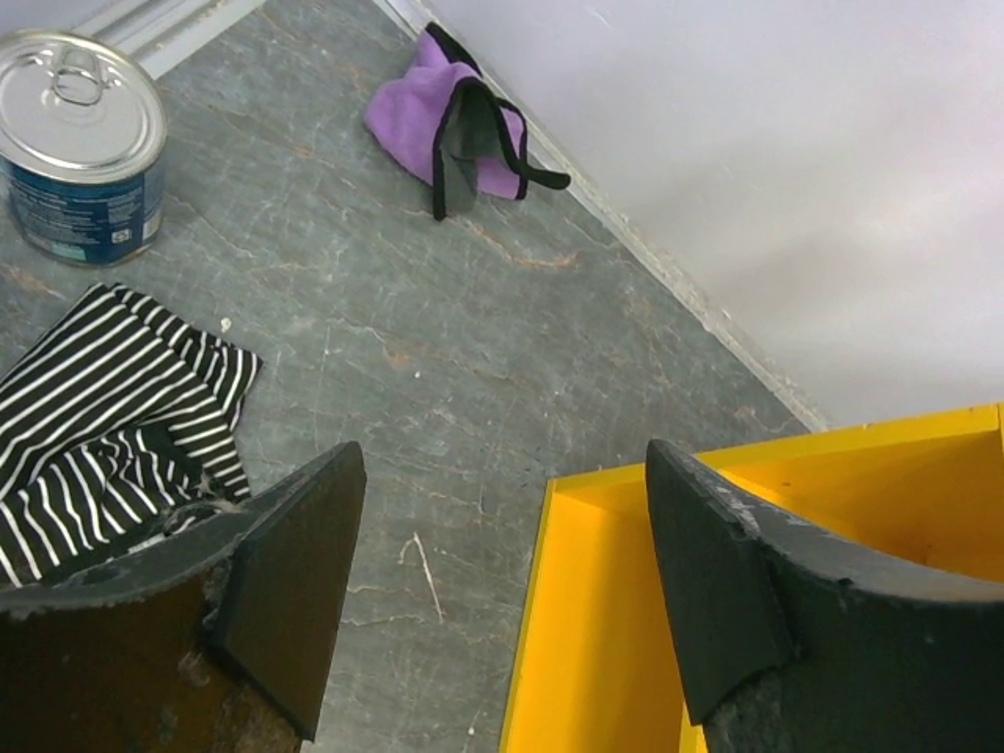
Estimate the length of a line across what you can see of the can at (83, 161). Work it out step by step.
Real size ≈ 12.8 cm
Endpoints: (83, 38), (83, 264)
Size in the image = 264 - 38 = 226 px
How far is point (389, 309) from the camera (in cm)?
48.9
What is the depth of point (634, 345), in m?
0.62
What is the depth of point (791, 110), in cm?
47.6
